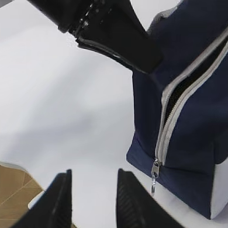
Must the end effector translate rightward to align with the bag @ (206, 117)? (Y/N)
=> Y
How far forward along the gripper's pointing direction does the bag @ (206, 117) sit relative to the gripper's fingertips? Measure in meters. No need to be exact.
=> The bag @ (206, 117) is 0.12 meters ahead.
